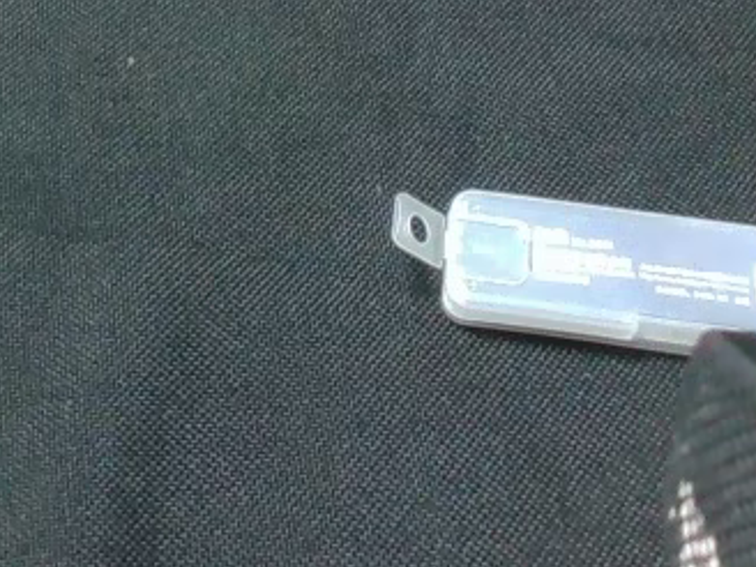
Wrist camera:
How far should the hand move laterally to line up with the bar located at (x=683, y=289)? Tell me briefly.
12.3 centimeters to the right, roughly.

Along the approach direction, how far must the gripper still advance to reach the bar located at (x=683, y=289)? Tell me briefly.
Estimated 21.7 centimeters.

